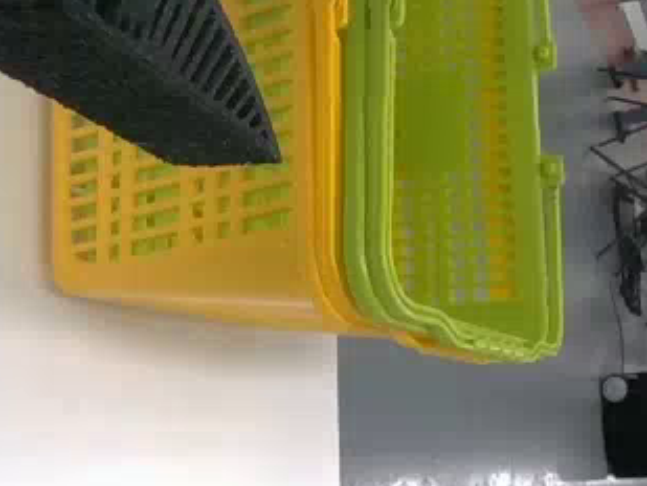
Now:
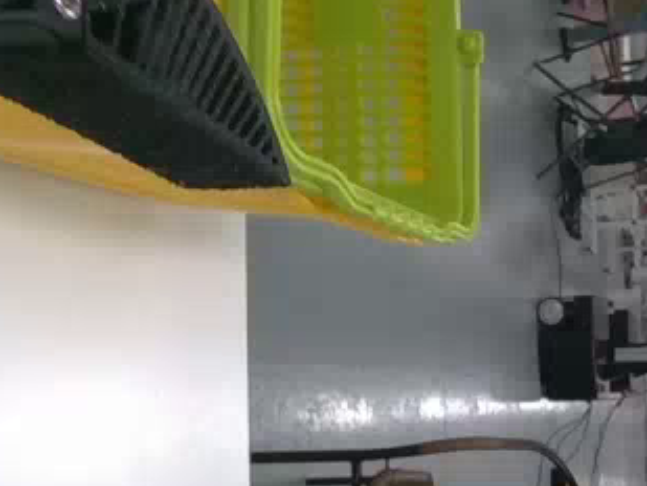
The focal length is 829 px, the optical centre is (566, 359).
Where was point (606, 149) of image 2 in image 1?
out of view
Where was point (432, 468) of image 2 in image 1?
out of view
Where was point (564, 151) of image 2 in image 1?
[622, 230]
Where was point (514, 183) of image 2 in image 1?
[574, 264]
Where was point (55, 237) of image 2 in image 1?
[167, 373]
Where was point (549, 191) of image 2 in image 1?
[609, 269]
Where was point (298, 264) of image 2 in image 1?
[370, 356]
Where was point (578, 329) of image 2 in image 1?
[643, 406]
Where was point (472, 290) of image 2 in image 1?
[536, 371]
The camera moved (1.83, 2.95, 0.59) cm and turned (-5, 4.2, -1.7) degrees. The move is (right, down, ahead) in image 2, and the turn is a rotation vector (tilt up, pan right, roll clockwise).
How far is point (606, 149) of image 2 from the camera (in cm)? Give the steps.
Match in image 1: out of view, so can't triangulate
Depth ≈ 561.3 cm
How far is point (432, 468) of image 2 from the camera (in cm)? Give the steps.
Match in image 1: out of view, so can't triangulate
Depth ≈ 297.4 cm
